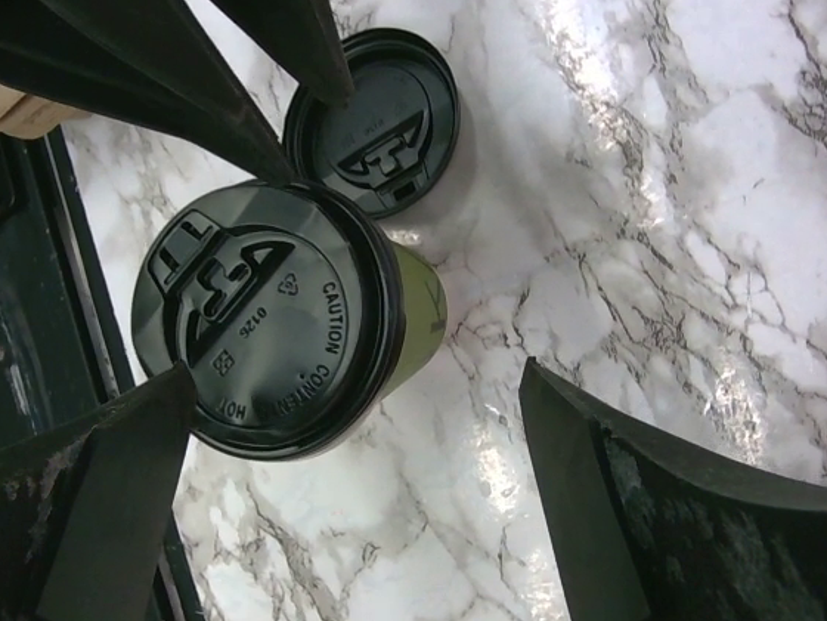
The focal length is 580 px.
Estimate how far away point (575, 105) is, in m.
0.252
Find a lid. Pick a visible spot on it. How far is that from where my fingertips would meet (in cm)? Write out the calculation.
Where the fingertips would meet: pixel (355, 381), depth ≈ 14.9 cm
Lid: pixel (268, 287), depth ≈ 17.5 cm
Forward = object depth − fingertip depth = 17.5 − 14.9 = 2.6 cm
Right of the fingertips ≈ -2.7 cm
Down from the fingertips ≈ -2.5 cm
Distance = √(forward² + right² + down²) = √(2.6² + (-2.7)² + (-2.5)²) = 4.5 cm
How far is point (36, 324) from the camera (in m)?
0.395
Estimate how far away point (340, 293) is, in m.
0.167
